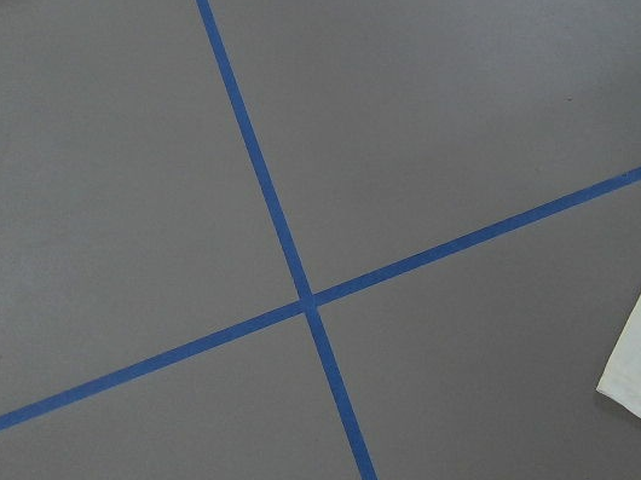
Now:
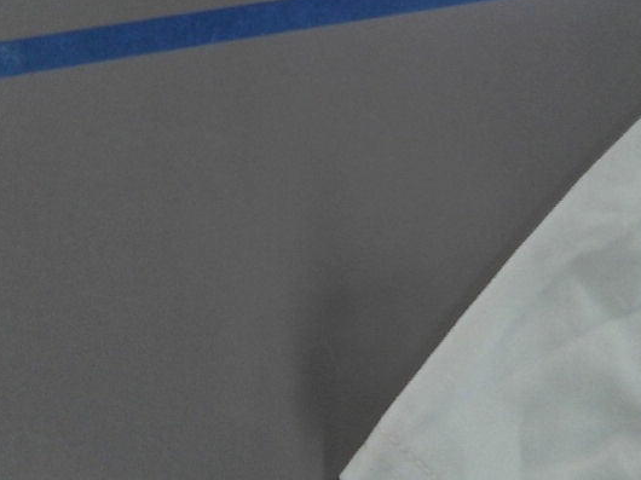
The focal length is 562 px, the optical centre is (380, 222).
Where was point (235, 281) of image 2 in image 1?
[535, 318]
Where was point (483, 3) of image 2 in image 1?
[602, 195]
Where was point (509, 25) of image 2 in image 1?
[615, 202]
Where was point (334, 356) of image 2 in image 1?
[580, 342]
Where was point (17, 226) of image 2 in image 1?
[454, 310]
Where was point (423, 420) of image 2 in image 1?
[624, 362]
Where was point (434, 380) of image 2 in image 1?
[624, 345]
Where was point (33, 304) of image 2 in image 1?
[465, 338]
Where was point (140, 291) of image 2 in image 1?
[502, 328]
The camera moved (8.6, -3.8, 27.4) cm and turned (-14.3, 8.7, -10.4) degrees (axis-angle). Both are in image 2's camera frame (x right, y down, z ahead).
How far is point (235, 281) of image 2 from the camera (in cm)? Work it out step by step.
Match in image 1: (535, 318)
Lens distortion: small
Corrected for the turn = (535, 318) rotated by (14.3, -8.7, 10.4) degrees = (438, 194)
Shift in x = 438 − 235 = 203 px
Pixels from centre = 438 − 380 = 58 px
Depth = (focal length × move right − pixels from centre × move ahead) / shift = (562 × 8.6 − 58 × 27.4) / 203 = (4833.2 − 1589.2) / 203 = 3244 / 203 = 16.0 cm
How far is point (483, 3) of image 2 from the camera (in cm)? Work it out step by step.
Match in image 1: (602, 195)
Lens distortion: small
Corrected for the turn = (602, 195) rotated by (14.3, -8.7, 10.4) degrees = (528, 88)
Shift in y = 88 − 3 = 85 px
Pixels from centre = 88 − 222 = -134 px
Depth = (focal length × move down − pixels from centre × move ahead) / shift = (562 × (-3.8) − (-134) × 27.4) / 85 = (-2135.6 − (-3671.6)) / 85 = 1536 / 85 = 18.1 cm
